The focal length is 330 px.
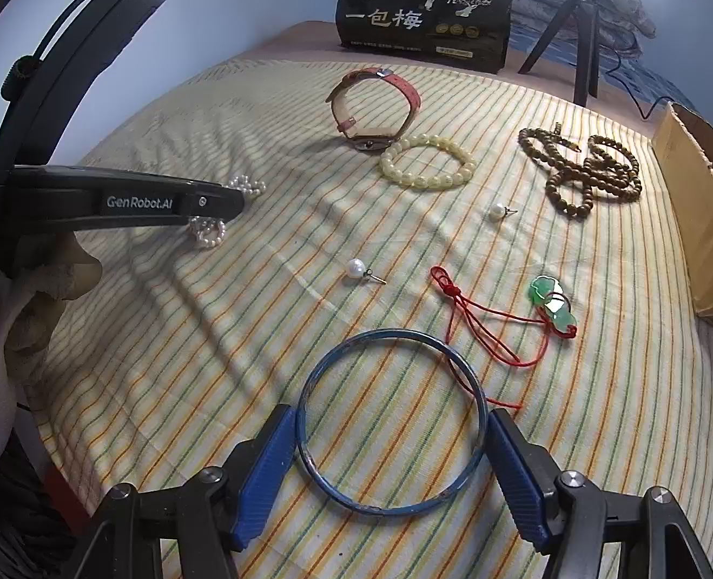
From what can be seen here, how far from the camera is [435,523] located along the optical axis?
0.289 feet

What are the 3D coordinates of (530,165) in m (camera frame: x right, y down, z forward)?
(0.114, -0.087, 0.192)

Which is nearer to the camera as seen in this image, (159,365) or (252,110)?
(159,365)

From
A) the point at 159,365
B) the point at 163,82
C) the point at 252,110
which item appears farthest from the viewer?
the point at 163,82

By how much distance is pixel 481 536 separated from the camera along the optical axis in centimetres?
8.3

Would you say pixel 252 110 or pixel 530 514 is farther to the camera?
pixel 252 110

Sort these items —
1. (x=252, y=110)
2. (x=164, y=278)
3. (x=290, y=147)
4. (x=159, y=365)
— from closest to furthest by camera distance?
(x=159, y=365) < (x=164, y=278) < (x=290, y=147) < (x=252, y=110)

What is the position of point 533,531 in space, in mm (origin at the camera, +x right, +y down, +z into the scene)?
(40, 56, 54)

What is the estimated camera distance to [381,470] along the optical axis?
0.10 metres

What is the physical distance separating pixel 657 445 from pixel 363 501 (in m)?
0.13

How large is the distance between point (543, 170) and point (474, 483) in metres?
0.20

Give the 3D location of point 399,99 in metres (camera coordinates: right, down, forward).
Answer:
(0.035, -0.174, 0.265)

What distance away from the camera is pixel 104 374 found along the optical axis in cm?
13.4

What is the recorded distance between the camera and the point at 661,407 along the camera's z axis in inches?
3.71

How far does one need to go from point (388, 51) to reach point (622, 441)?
1.587 ft

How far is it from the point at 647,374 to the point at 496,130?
0.20 meters

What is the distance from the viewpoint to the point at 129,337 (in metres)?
0.14

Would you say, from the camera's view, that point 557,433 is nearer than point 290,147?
Yes

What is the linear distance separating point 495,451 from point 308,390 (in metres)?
0.07

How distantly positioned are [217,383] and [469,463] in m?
0.10

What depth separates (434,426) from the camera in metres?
0.11

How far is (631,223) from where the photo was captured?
0.16 meters

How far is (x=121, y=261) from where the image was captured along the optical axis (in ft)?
0.59
